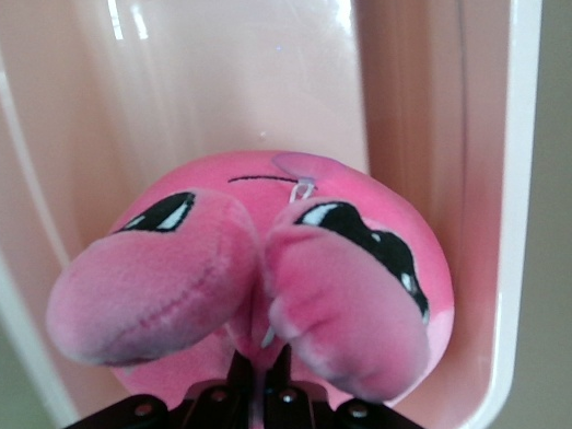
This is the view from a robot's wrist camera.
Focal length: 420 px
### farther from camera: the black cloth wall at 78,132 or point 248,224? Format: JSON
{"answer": null}

### What distance is the tub wall at 511,166 from the camera at (cm)? Format: JSON
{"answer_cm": 17.1}

### Could you figure out which of point 171,114 and point 421,221 is farther away? Format: JSON
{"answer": "point 171,114"}

